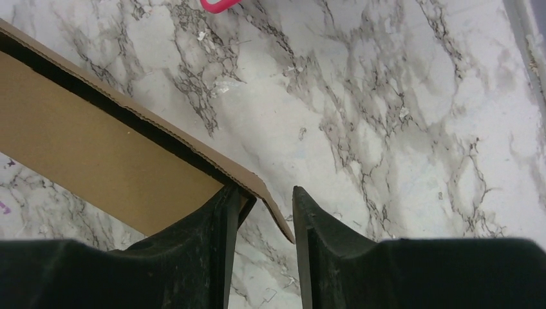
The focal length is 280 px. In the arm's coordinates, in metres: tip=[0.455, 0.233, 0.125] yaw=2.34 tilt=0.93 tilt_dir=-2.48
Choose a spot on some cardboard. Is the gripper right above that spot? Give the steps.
Cardboard: pixel (80, 133)
Going straight down, the gripper lands at: (253, 182)
Error right in the image ≈ -0.100 m
Error up in the image ≈ 0.032 m
Image right, in the arm's axes = (cos(yaw), sin(yaw)) = (cos(2.34), sin(2.34)) = (-0.696, 0.718)
Image up, in the arm's axes = (-sin(yaw), cos(yaw)) = (-0.718, -0.696)
Move = error right · image right + error up · image up = -0.100 · (-0.696, 0.718) + 0.032 · (-0.718, -0.696) = (0.047, -0.094) m
Target = tip + move = (0.455, 0.233) + (0.047, -0.094) = (0.502, 0.139) m
Distance to move = √(0.047² + (-0.094)²) = 0.105 m
Lined up (within 0.02 m)? 0.105 ≥ 0.02, so no
